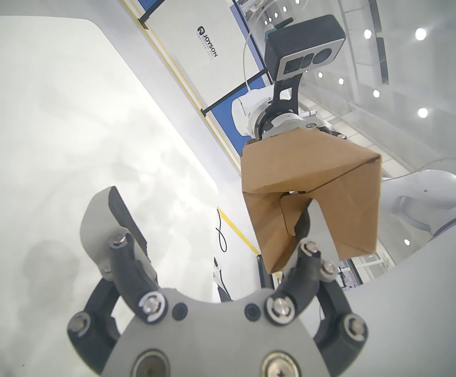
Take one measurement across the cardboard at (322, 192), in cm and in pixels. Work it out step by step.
True span: about 7.9 cm
Opposite edges: (247, 207), (380, 182)
Span in pixels = sqrt((380 - 247)^2 + (207 - 182)^2) = 135 px
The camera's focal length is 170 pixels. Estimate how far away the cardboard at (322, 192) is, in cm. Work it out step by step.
Distance from the camera = focal length * true span / span in pixels = 170 * 7.9 / 135 = 9.9 cm
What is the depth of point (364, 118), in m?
4.400
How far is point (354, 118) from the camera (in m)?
4.723
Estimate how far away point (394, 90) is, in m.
3.263
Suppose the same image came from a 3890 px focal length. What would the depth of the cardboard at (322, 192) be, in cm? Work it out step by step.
Distance from the camera = focal length * true span / span in pixels = 3890 * 7.9 / 135 = 227.6 cm
